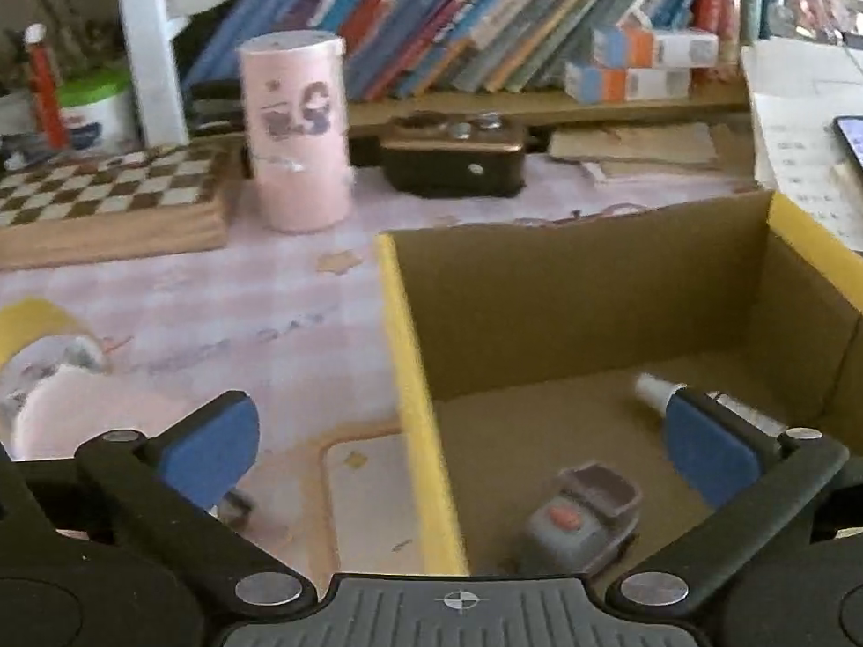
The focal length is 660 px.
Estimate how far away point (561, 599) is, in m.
0.059
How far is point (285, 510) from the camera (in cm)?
31.3
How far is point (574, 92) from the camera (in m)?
0.752
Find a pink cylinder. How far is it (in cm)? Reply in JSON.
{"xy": [292, 73], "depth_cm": 49.7}
